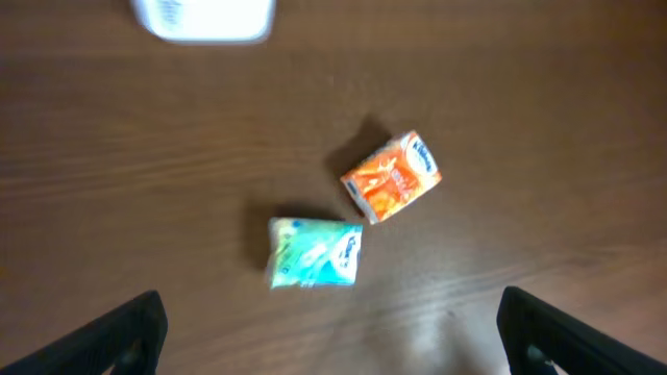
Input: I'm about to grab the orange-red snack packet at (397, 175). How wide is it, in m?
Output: That'd be about 0.053 m.
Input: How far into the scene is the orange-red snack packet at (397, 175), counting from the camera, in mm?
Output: Estimated at 288 mm.
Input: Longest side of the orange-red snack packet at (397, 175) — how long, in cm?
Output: Roughly 7.6 cm.
